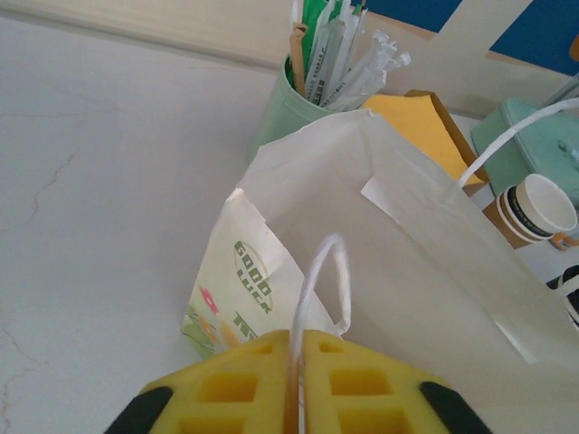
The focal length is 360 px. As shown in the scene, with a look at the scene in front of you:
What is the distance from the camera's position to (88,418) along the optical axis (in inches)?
11.84

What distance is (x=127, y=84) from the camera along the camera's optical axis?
0.497 metres

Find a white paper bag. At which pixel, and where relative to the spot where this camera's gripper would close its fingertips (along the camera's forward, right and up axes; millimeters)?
(407, 254), offset (155, 81, 8)

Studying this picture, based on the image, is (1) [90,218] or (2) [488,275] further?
(1) [90,218]

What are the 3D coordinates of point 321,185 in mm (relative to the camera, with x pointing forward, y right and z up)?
(263, 23, 23)

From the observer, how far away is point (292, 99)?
0.375m

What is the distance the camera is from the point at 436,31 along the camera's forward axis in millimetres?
633

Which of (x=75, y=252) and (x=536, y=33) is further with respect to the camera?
(x=536, y=33)

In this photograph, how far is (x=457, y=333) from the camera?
9.79 inches

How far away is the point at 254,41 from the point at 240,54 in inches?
1.36

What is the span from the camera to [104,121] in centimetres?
45.4

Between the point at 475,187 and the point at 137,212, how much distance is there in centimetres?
51.9

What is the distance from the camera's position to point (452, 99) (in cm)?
78.6

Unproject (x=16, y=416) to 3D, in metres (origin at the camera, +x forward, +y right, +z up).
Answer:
(0.287, -0.222, -0.162)

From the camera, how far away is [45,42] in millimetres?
486

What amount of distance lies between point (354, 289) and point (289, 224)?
0.080m

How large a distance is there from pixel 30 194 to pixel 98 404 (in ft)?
0.748

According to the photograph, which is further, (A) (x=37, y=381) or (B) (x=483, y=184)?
(B) (x=483, y=184)
